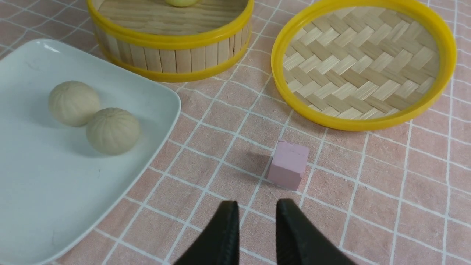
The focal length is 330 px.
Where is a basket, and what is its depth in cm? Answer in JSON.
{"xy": [175, 44], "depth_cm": 40.1}
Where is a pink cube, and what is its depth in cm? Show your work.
Location: (291, 153)
Edge pixels: (281, 186), (295, 143)
Size in the image = √((295 - 281)² + (186 - 143)²) = 45 px
Actual size ≈ 4.7 cm
Depth = focal length × actual size / size in the image = 330 × 4.7 / 45 = 34.5 cm
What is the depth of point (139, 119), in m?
0.393
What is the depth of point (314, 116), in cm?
40.9
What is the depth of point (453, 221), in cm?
34.8
